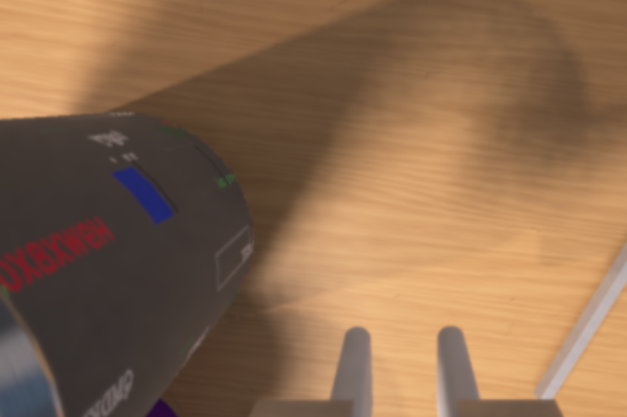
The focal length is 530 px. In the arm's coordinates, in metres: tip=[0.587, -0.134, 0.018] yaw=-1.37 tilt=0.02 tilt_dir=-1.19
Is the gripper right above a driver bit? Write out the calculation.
Driver bit: pixel (593, 316)
Going straight down, the gripper lands at: (399, 280)
Offset right in the picture ≈ 0.063 m
Offset up in the picture ≈ -0.011 m
Picture right, in the arm's axes = (cos(yaw), sin(yaw)) = (cos(-1.37), sin(-1.37)) = (0.199, -0.980)
Picture up, in the arm's axes = (-sin(yaw), cos(yaw)) = (0.980, 0.199)
Move = offset right × picture right + offset up × picture up = 0.063 × (0.199, -0.980) + (-0.011) × (0.980, 0.199) = (0.002, -0.064) m
New position = tip + move = (0.587, -0.134) + (0.002, -0.064) = (0.589, -0.198) m
Length of the move = √(0.002² + (-0.064)²) = 0.064 m
Lined up (within 0.02 m)? 0.064 ≥ 0.02, so no
